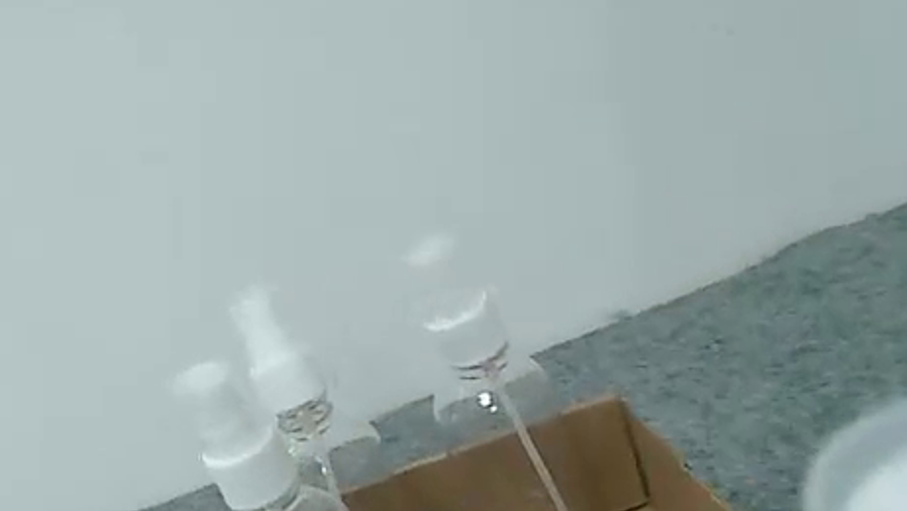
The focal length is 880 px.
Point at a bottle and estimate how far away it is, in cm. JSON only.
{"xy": [495, 394], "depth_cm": 29.7}
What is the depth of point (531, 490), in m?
0.35
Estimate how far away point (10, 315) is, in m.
0.45
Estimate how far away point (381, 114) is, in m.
0.45
